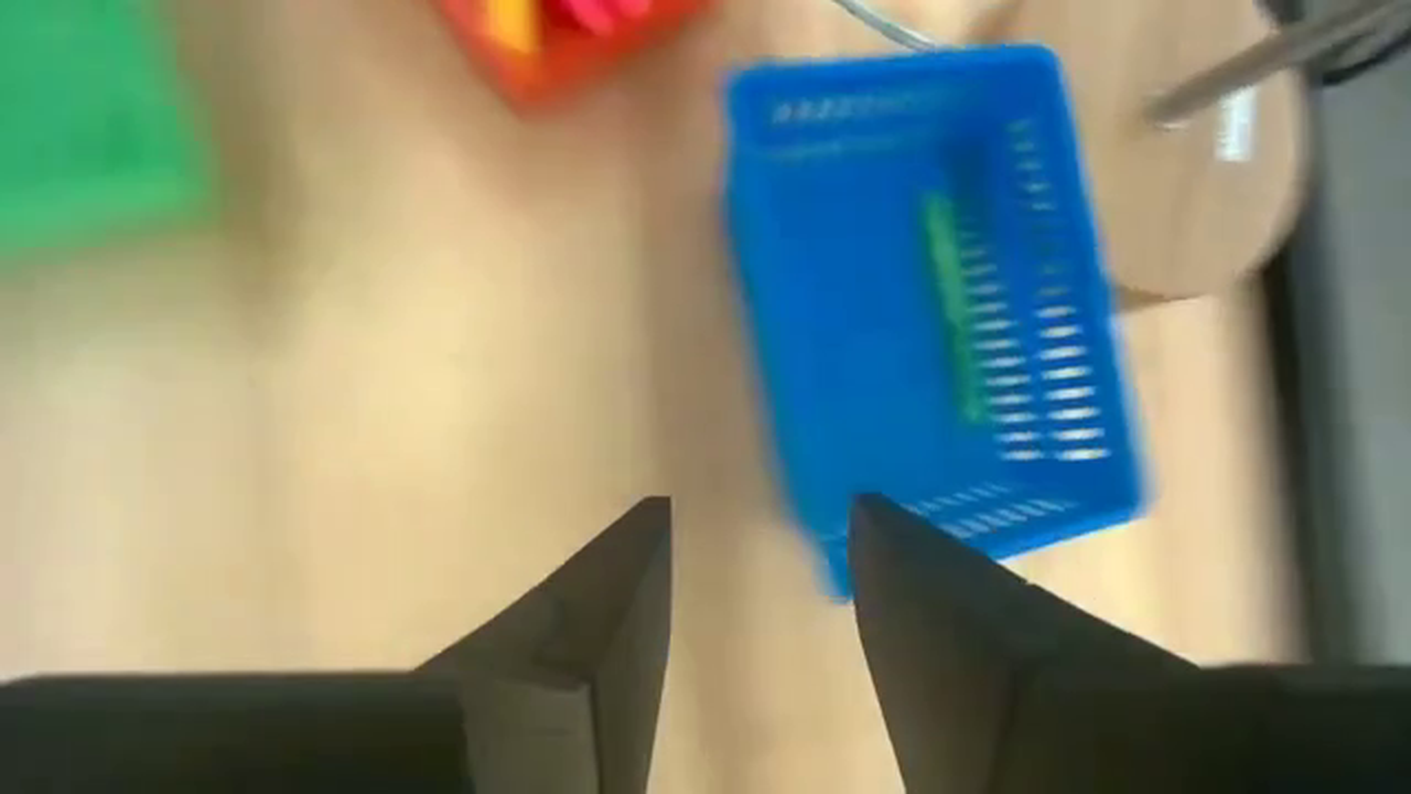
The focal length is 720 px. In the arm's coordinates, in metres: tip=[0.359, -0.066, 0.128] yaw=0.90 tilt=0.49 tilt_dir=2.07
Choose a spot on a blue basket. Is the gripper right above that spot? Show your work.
Blue basket: pixel (949, 393)
Where the gripper would land: (645, 493)
Gap right in the image: about 0.115 m
Gap up in the image: about 0.038 m
Image right, in the arm's axes = (cos(yaw), sin(yaw)) = (cos(0.90), sin(0.90)) = (0.622, 0.783)
Image up, in the arm's axes = (-sin(yaw), cos(yaw)) = (-0.783, 0.622)
Move = gap right * image right + gap up * image up = 0.115 * (0.622, 0.783) + 0.038 * (-0.783, 0.622) = (0.042, 0.114) m
Goal = tip + move = (0.359, -0.066) + (0.042, 0.114) = (0.401, 0.048) m
Distance to move = sqrt(0.042^2 + 0.114^2) = 0.121 m
Lined up (within 0.02 m)? 0.121 >= 0.02, so no
